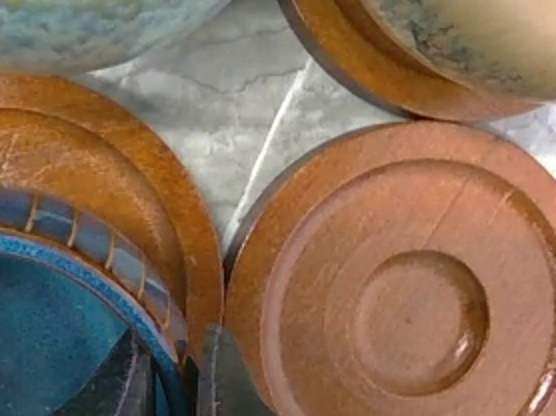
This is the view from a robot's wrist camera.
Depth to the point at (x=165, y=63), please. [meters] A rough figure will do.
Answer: 0.20 meters
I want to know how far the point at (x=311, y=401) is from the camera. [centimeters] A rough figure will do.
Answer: 21 centimeters
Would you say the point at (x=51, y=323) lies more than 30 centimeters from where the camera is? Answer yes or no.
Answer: no
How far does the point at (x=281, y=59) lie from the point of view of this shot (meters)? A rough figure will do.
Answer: 0.21 meters
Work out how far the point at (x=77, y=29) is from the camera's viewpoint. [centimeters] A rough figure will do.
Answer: 12 centimeters
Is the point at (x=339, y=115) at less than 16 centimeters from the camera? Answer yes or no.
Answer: no
